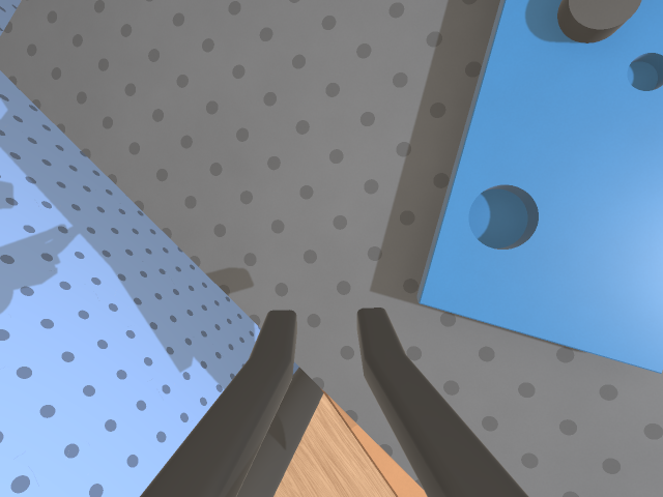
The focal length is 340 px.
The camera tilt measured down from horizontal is 78°.
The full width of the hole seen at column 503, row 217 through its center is 2.6 cm.
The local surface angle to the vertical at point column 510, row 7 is 89°.
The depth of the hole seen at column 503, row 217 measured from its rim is 1.2 cm.
